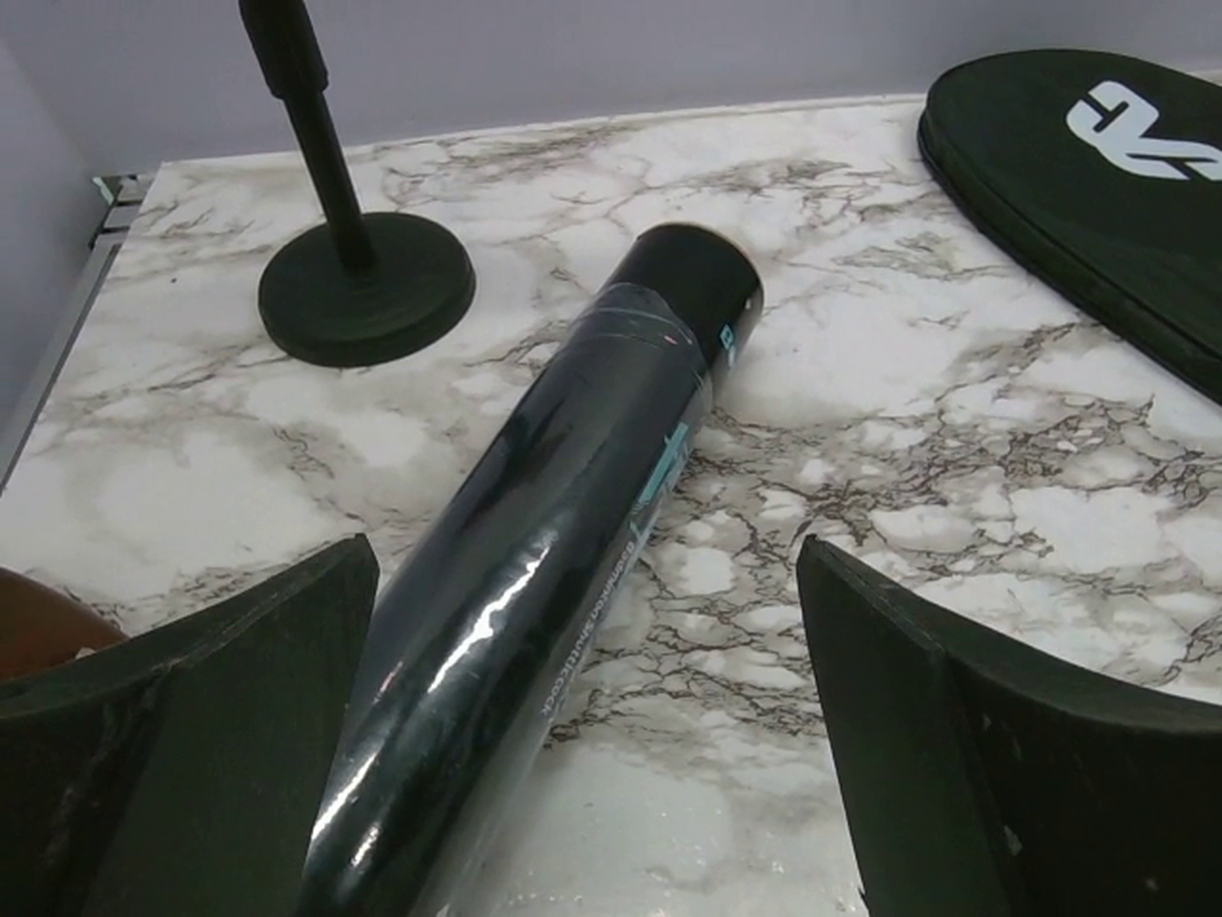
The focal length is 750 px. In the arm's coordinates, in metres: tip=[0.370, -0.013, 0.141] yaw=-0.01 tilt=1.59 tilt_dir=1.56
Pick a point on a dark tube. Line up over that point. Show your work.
Dark tube: at (482, 631)
Spot straight below the gripper: (604, 774)
Gap right in the picture ≈ -0.032 m
Gap up in the picture ≈ 0.020 m
Picture right, in the arm's axes = (cos(yaw), sin(yaw)) = (cos(-0.01), sin(-0.01)) = (1.000, -0.010)
Picture up, in the arm's axes = (-sin(yaw), cos(yaw)) = (0.010, 1.000)
Move = gap right × picture right + gap up × picture up = -0.032 × (1.000, -0.010) + 0.020 × (0.010, 1.000) = (-0.032, 0.020) m
Goal = tip + move = (0.370, -0.013) + (-0.032, 0.020) = (0.338, 0.007) m
Length of the move = √((-0.032)² + 0.020²) = 0.038 m
Lined up to begin with (within 0.02 m)? 0.038 ≥ 0.02, so no
